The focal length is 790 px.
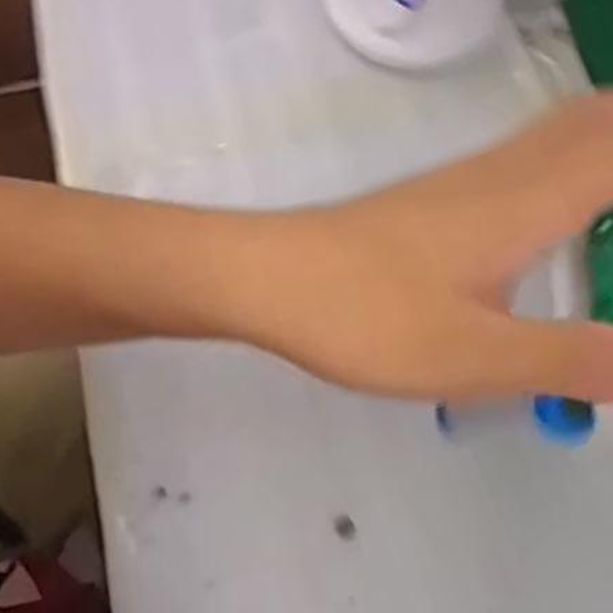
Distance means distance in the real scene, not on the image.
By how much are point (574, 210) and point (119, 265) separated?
0.141 metres

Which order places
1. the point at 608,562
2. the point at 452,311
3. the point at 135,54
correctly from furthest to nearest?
the point at 135,54
the point at 608,562
the point at 452,311

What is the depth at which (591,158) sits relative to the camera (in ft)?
0.768

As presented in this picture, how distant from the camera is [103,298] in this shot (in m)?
0.262

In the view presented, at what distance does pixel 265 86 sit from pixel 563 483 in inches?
11.38

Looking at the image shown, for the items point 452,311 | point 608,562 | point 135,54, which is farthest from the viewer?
point 135,54

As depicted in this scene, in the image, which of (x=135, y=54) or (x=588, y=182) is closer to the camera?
(x=588, y=182)

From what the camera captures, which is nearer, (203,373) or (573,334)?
(573,334)

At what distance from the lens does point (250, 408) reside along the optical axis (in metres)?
0.416

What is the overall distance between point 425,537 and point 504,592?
3.9cm

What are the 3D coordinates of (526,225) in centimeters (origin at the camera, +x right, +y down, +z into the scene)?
(6.1, -2.4, 23.1)

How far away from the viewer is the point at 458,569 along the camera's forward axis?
40.3cm

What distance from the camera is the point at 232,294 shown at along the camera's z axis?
9.72 inches

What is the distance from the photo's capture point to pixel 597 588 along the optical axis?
1.270 ft

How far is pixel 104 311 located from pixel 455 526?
0.221 m

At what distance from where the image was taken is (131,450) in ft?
1.329

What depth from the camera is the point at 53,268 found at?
0.855 ft

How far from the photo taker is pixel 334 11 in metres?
0.488

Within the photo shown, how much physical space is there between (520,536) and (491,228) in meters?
0.215

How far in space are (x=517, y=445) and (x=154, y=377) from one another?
178mm

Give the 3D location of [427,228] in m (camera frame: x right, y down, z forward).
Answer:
(0.035, -0.024, 0.237)

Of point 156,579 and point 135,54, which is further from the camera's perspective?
point 135,54

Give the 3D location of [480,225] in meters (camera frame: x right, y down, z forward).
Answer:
(0.049, -0.024, 0.232)
